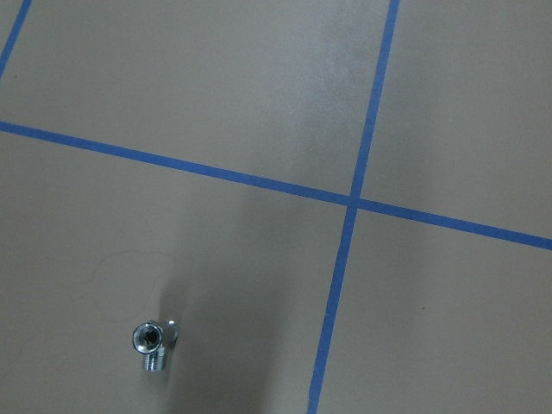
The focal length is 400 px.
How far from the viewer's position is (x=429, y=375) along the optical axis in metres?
0.357

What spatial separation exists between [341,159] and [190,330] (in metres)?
0.220

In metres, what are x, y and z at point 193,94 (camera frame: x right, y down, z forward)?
(-0.087, -0.116, 0.418)

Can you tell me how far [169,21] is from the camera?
43.5cm

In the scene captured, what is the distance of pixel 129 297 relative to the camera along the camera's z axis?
0.380 meters

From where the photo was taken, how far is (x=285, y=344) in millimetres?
366

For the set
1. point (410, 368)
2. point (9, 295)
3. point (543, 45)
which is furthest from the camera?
point (543, 45)

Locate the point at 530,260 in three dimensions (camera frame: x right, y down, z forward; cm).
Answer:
(23.8, 5.2, 37.2)

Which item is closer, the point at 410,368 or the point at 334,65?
the point at 410,368

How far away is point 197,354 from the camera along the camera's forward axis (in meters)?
0.368

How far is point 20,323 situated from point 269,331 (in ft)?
0.784

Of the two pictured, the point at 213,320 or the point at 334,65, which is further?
the point at 334,65

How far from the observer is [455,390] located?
1.160 feet

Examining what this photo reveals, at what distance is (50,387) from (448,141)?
448 mm

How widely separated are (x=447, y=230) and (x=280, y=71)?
0.233m

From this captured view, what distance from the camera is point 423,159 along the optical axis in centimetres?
39.5

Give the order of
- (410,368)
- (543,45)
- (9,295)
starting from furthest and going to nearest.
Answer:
(543,45) → (9,295) → (410,368)

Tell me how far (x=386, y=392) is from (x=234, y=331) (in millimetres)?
147

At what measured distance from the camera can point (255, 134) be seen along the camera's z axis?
40.6 cm

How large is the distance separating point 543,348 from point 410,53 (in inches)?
12.22

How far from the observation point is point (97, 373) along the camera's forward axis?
0.368 m

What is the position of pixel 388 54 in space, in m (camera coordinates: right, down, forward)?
(0.118, -0.158, 0.418)

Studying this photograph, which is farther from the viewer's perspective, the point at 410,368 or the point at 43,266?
the point at 43,266
